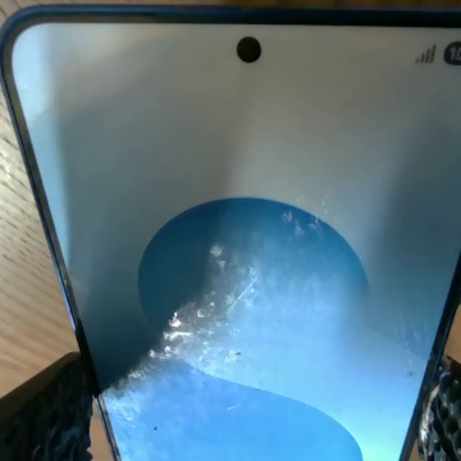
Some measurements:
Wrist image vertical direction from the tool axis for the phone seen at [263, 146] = up
